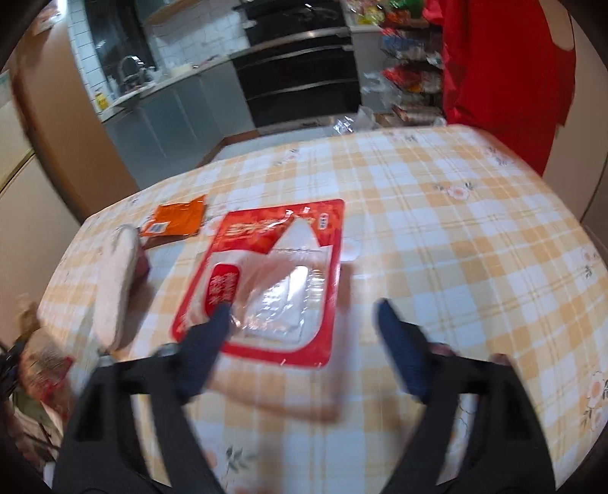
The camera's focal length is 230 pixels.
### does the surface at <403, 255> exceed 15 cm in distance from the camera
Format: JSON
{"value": true}

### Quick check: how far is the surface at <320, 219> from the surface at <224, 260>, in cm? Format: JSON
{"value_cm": 8.7}

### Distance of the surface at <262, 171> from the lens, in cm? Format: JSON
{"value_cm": 36.9}

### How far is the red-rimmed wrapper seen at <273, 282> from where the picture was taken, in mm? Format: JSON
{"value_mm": 164}

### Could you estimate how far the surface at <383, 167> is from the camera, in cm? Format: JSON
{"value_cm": 30.7}

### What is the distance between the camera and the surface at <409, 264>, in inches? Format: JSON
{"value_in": 7.7}

